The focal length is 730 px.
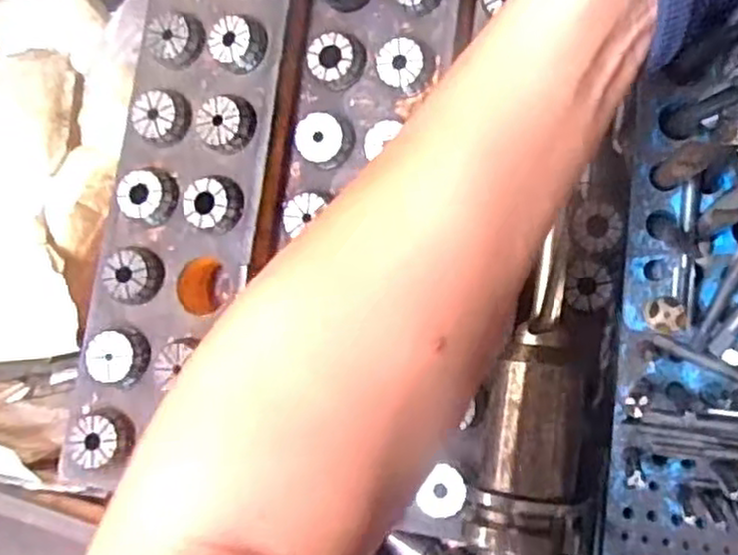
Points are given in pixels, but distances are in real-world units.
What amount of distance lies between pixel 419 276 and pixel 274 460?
0.223ft

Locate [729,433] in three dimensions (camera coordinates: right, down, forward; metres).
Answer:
(0.188, 0.082, 0.358)

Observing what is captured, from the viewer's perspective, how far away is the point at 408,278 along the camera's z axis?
0.753 feet

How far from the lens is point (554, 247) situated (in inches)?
15.16

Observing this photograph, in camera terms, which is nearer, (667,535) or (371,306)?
(371,306)

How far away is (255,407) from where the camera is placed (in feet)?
0.72

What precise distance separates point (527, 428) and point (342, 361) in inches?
6.72

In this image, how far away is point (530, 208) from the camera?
247 mm

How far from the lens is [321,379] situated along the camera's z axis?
0.725 ft

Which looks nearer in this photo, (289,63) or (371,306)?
(371,306)

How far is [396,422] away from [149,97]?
0.28 m

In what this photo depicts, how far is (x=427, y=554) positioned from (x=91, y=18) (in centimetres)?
68.0

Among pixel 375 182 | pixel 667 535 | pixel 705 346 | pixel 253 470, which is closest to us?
pixel 253 470

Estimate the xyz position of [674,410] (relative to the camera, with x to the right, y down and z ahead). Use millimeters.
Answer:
(163, 71, 370)

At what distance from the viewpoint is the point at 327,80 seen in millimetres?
411

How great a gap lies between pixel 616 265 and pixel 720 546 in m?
0.16

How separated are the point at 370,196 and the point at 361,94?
0.19 m

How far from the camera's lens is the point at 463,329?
23.7 centimetres

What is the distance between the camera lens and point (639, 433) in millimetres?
377

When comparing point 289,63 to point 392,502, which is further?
point 289,63

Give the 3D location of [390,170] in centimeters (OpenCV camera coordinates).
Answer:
(0.8, -3.6, 24.0)

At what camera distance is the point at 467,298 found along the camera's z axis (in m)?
0.24

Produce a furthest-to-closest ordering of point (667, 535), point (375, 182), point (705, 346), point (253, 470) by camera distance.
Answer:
point (667, 535) > point (705, 346) > point (375, 182) > point (253, 470)
